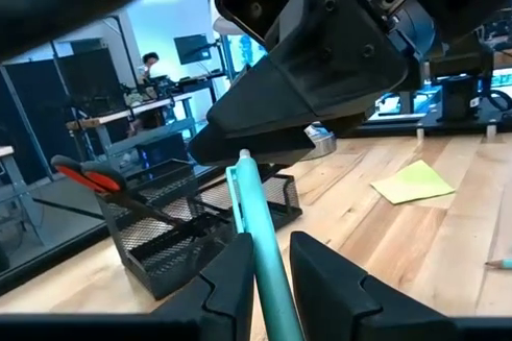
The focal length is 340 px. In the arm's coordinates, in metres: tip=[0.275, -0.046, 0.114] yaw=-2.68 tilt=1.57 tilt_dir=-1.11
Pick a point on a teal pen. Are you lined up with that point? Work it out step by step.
Teal pen: at (260, 238)
Spot straight below the gripper: (274, 249)
Error right in the picture ≈ -0.004 m
Error up in the picture ≈ -0.001 m
Picture right, in the arm's axes = (cos(yaw), sin(yaw)) = (cos(-2.68), sin(-2.68)) = (-0.895, -0.445)
Picture up, in the arm's axes = (-sin(yaw), cos(yaw)) = (0.445, -0.895)
Move = error right × picture right + error up × picture up = -0.004 × (-0.895, -0.445) + (-0.001) × (0.445, -0.895) = (0.003, 0.003) m
Target = tip + move = (0.275, -0.046) + (0.003, 0.003) = (0.278, -0.043) m
Length of the move = √(0.003² + 0.003²) = 0.004 m
Lined up (within 0.02 m)? 0.004 < 0.02, so yes
